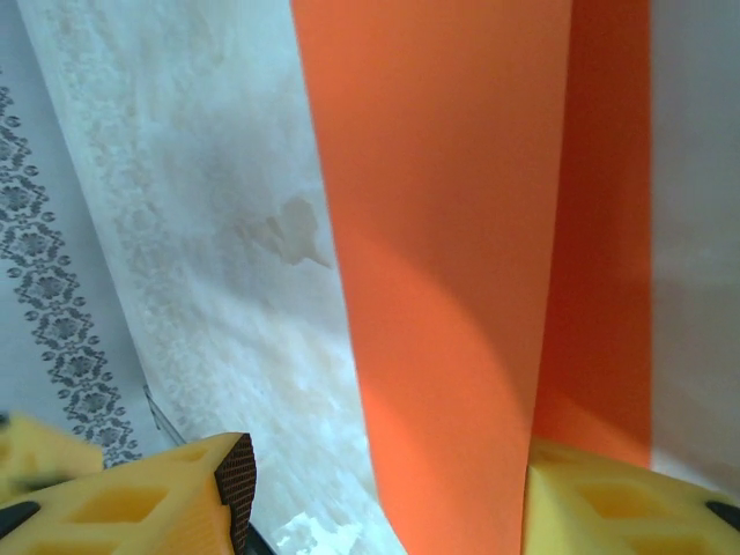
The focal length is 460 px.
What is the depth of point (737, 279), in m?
0.073
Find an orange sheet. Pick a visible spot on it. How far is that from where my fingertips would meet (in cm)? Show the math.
Where the fingertips would meet: pixel (373, 454), depth ≈ 9.3 cm
Orange sheet: pixel (597, 355), depth ≈ 9.5 cm
Forward = object depth - fingertip depth = 9.5 - 9.3 = 0.2 cm
Right of the fingertips ≈ 4.7 cm
Down from the fingertips ≈ -2.0 cm
Total distance = √(forward² + right² + down²) = √(0.2² + 4.7² + (-2.0)²) = 5.1 cm
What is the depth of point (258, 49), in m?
0.159
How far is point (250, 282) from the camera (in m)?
0.231
